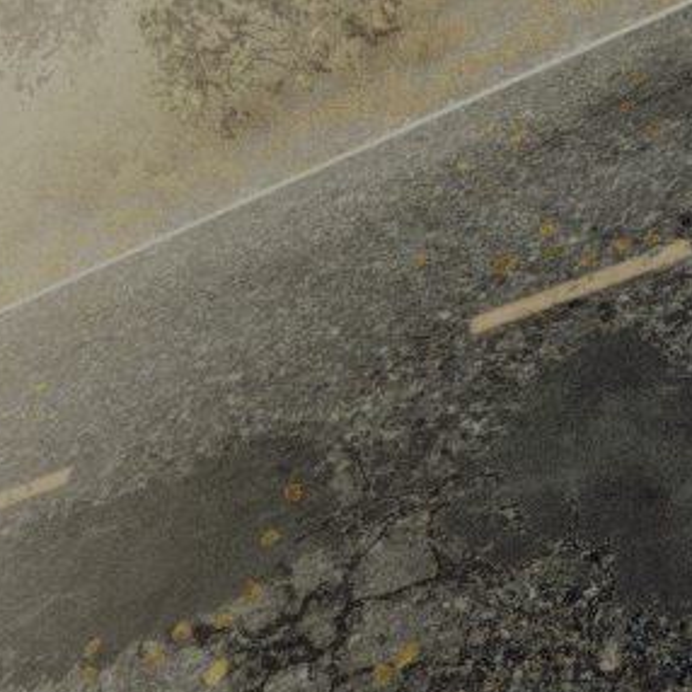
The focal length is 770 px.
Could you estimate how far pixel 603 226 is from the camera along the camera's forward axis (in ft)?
17.3

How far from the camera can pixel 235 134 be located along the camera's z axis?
11.0m

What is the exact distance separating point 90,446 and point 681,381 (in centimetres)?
482

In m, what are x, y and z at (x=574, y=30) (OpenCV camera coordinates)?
(2.52, -3.46, 8.17)

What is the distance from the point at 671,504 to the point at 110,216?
9.48 m

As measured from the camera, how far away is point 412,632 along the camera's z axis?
157 inches

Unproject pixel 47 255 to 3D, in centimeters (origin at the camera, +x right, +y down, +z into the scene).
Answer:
(-398, -125, 1137)

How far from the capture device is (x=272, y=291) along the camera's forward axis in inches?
278

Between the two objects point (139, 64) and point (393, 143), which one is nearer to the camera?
point (393, 143)

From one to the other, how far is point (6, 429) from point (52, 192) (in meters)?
5.16

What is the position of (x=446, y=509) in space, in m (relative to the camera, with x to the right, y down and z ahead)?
(0.59, 0.92, 4.35)

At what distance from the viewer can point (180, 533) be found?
5447 millimetres

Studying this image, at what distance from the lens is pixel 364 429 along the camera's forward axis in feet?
16.9

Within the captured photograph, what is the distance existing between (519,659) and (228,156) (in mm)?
8187

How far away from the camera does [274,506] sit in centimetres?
513

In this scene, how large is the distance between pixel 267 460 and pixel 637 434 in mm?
2578

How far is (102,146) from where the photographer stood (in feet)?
42.6

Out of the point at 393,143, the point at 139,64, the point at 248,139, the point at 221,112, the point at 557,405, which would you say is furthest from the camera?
the point at 139,64

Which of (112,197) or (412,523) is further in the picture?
(112,197)

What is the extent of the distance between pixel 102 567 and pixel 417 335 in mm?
2683

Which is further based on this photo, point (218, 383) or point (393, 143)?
point (393, 143)

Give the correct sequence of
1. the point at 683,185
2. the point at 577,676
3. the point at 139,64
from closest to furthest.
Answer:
the point at 577,676, the point at 683,185, the point at 139,64

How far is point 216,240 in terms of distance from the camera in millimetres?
8550
